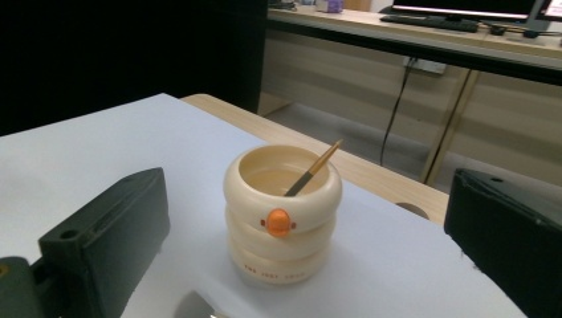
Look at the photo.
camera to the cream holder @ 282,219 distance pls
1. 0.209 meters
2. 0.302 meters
1
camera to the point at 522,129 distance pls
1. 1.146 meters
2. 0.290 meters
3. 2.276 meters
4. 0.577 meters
1
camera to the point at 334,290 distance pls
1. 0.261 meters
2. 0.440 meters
1
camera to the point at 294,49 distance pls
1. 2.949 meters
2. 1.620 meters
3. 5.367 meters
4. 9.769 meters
2
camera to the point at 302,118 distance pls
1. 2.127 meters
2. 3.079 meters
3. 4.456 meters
1
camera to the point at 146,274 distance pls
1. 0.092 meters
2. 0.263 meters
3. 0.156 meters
2
